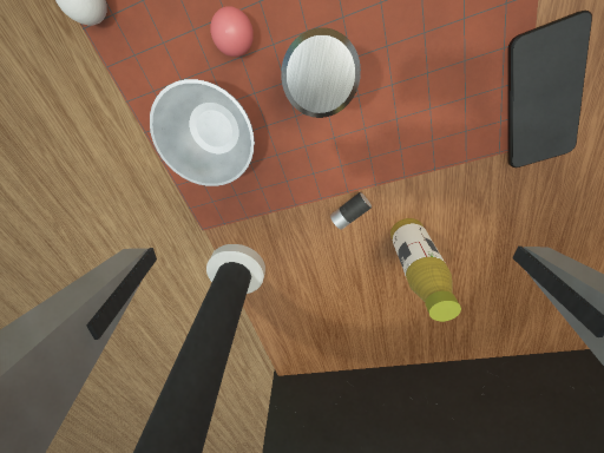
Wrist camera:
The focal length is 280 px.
<question>Using depth, how far is the can near (321, 72) from the battery near (350, 210)? Answer in a sentence.</question>
<answer>Between the can near (321, 72) and the battery near (350, 210), the distance is 20.0cm.</answer>
<question>distance camera the phone near (546, 89)
Answer in a sentence.</question>
<answer>The distance between the camera and the phone near (546, 89) comes out to 28.8cm.</answer>
<question>distance camera the bowl near (202, 132)
Tell me briefly.</question>
<answer>The depth of the bowl near (202, 132) is 33.6cm.</answer>
<question>Estimate the distance that separates the bowl near (202, 132) and the bottle near (425, 269). Answer in a sentence.</question>
<answer>Measured in 3D, the distance from the bowl near (202, 132) to the bottle near (425, 269) is 30.2cm.</answer>
<question>Which is farther from the spot the photo was taken from, the spot at pixel (327, 87) or the ball near (231, 31)? Answer in a sentence.</question>
<answer>As for the spot at pixel (327, 87) and the ball near (231, 31), the farther away is the ball near (231, 31).</answer>
